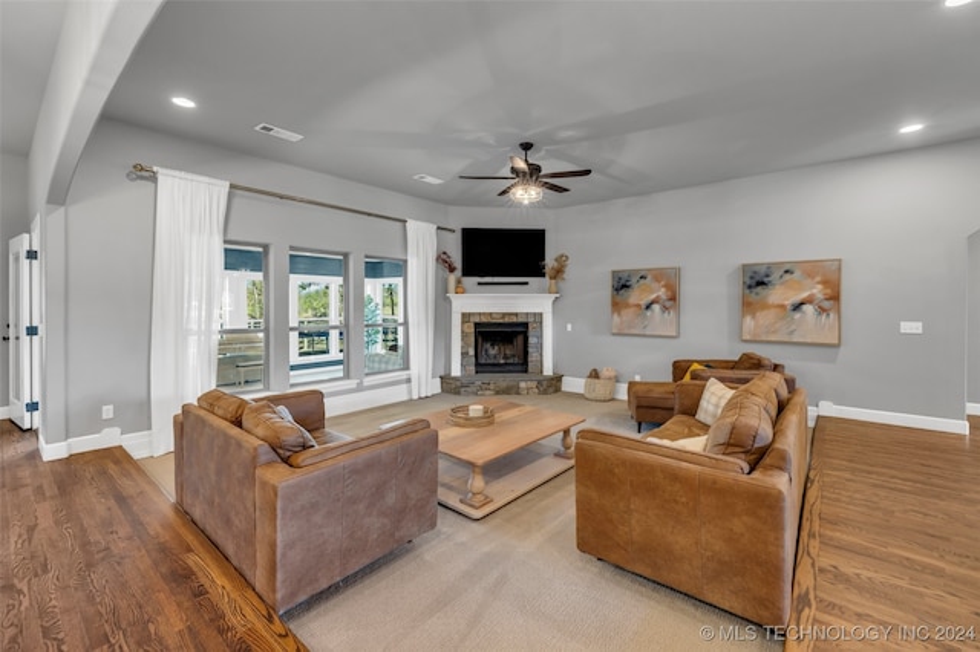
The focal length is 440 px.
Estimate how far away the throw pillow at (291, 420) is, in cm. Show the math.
Opposite edges: (278, 405), (314, 448)
Real span ≈ 34.1 cm
Span in the image = √((314 - 278)² + (448 - 405)²) = 56 px
Distance = focal length × real span / span in the image = 440 × 34.1 / 56 = 267.9 cm
